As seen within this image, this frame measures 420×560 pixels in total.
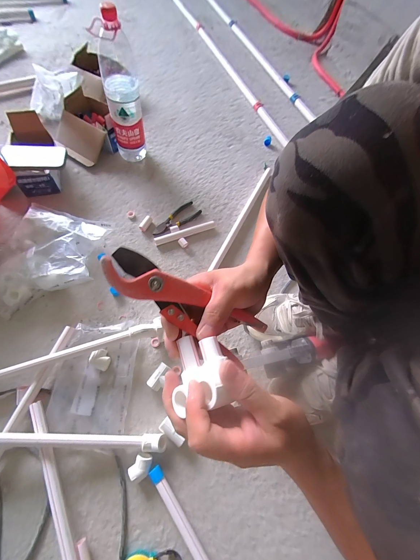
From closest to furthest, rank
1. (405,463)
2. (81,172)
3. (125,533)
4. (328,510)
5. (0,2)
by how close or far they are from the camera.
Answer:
(405,463), (328,510), (125,533), (81,172), (0,2)

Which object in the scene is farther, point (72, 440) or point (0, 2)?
point (0, 2)

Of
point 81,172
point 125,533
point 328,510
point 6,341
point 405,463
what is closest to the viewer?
point 405,463

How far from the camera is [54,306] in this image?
20.02 inches

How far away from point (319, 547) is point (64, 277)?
722 mm

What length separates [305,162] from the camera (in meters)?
0.18

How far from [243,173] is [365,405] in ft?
2.48

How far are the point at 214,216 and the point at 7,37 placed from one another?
109.4cm

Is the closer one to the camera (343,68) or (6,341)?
(6,341)

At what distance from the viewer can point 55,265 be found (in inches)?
19.36

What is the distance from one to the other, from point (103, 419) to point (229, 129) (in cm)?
99.0

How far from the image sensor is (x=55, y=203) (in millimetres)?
635

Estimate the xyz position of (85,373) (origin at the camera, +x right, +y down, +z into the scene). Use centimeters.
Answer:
(-27.5, 20.4, 47.0)

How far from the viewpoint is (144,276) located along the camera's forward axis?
24.2 cm

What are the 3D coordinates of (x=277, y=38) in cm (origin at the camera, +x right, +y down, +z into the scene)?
(33.8, -125.5, 128.0)

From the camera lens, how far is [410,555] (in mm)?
110

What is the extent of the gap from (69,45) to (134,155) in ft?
2.42

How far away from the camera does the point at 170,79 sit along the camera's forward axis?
98.1 cm

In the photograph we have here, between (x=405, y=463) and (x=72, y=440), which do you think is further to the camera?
(x=72, y=440)

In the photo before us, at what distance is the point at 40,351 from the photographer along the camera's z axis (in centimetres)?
47.6

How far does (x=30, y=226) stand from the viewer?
55.3cm

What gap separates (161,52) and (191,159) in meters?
0.69

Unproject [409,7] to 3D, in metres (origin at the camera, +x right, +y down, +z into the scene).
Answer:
(0.712, -0.981, 0.927)
